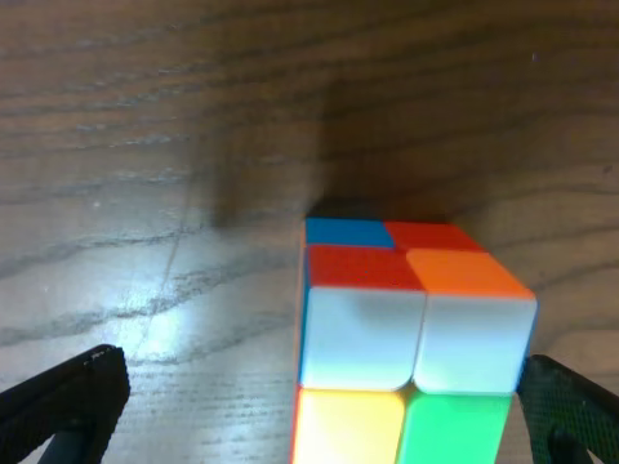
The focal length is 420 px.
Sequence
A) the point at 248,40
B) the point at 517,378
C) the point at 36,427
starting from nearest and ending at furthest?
1. the point at 36,427
2. the point at 517,378
3. the point at 248,40

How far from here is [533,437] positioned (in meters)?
0.091

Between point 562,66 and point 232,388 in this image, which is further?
point 232,388

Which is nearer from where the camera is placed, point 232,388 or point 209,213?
point 209,213

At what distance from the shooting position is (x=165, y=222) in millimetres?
131

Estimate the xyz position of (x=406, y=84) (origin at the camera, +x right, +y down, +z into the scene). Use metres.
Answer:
(0.028, -0.043, 0.120)

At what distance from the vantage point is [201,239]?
0.133m

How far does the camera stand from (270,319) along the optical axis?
5.63 inches

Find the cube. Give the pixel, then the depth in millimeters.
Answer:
(408, 322), 87 millimeters

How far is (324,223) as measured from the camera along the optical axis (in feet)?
0.415

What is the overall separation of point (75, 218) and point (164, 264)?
30 mm

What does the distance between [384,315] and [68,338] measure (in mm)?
115

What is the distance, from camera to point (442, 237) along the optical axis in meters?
0.119

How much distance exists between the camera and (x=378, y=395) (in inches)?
3.63

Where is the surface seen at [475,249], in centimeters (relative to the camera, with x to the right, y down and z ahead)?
(4.5, 0.5, 11.2)

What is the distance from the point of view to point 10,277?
136mm

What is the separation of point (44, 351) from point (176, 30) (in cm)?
11.5

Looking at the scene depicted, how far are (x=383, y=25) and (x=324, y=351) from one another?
8.9 cm
